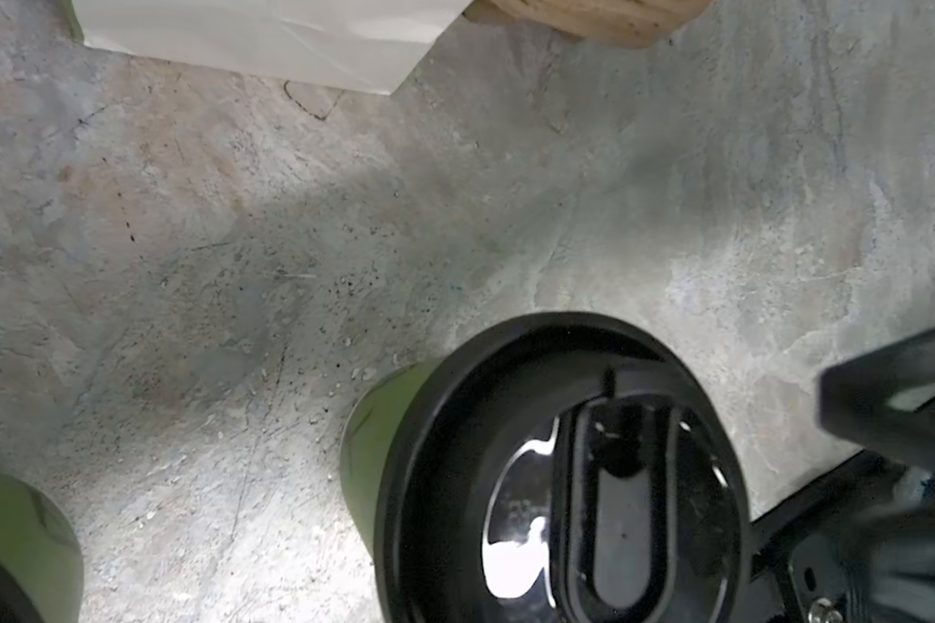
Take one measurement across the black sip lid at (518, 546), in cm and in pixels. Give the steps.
Actual size ≈ 7.9 cm
Opposite edges: (383, 604), (734, 456)
Apparent size = √((734 − 383)² + (604 − 456)²) = 381 px
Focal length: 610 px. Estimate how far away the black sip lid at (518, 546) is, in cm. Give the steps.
Depth = focal length × actual size ÷ apparent size = 610 × 7.9 ÷ 381 = 12.6 cm
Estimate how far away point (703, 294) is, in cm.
28.8
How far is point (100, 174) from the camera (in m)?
0.20
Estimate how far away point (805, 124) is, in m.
0.32
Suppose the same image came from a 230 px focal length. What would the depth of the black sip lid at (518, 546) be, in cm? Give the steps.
Depth = focal length × actual size ÷ apparent size = 230 × 7.9 ÷ 381 = 4.8 cm
